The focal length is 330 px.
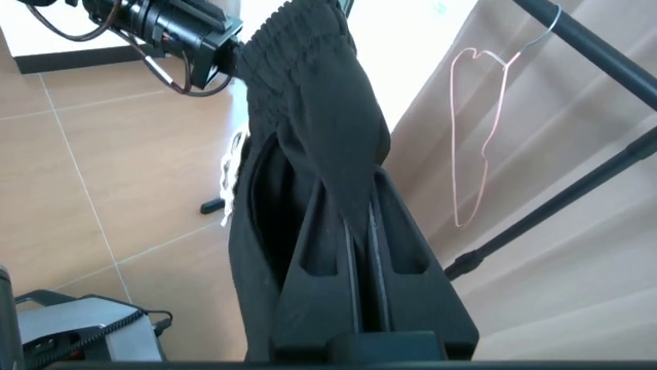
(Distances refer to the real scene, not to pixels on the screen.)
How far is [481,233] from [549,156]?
0.835 feet

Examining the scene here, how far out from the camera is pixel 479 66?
0.775 metres

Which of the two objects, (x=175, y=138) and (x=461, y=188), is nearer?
(x=461, y=188)

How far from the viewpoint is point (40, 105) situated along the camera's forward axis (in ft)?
4.683

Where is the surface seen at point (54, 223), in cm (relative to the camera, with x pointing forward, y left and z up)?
(116.0, 97.5, -13.3)

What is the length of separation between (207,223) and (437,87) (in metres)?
0.987

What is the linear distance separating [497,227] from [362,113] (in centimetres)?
82.0

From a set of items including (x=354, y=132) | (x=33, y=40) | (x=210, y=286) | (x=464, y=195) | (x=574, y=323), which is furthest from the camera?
(x=33, y=40)

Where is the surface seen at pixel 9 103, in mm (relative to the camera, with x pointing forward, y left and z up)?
(1392, 1366, 358)

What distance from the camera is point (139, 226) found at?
1236mm

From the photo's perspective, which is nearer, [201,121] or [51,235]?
[51,235]

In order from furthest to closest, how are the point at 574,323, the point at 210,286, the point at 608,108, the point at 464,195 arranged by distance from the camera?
the point at 210,286 → the point at 464,195 → the point at 574,323 → the point at 608,108

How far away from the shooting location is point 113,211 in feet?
4.078

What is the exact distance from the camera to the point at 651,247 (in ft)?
2.024

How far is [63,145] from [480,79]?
1.573 meters

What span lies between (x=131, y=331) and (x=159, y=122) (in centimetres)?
101.7

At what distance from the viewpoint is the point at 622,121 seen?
0.570 meters

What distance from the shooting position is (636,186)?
0.624m

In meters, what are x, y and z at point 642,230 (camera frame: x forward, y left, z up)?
(0.627, -0.608, -0.085)

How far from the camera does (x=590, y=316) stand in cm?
73.9

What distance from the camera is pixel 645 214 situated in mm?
622

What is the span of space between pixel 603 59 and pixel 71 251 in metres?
1.471
